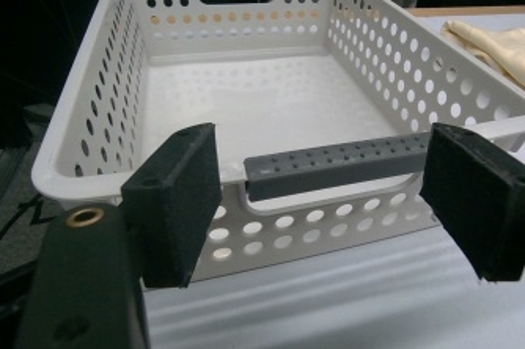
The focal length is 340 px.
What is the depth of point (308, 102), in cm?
30.1
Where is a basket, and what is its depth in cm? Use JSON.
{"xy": [313, 69], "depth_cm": 34.6}
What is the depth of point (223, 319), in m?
0.156
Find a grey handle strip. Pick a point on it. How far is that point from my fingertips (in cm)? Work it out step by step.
Where the fingertips would meet: pixel (320, 155), depth ≈ 10.8 cm
Grey handle strip: pixel (299, 172), depth ≈ 11.5 cm
Ahead = object depth − fingertip depth = 11.5 − 10.8 = 0.7 cm
Right of the fingertips ≈ -0.7 cm
Down from the fingertips ≈ 0.5 cm
Total distance = √(ahead² + right² + down²) = √(0.7² + (-0.7)² + 0.5²) = 1.1 cm
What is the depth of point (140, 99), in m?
0.264
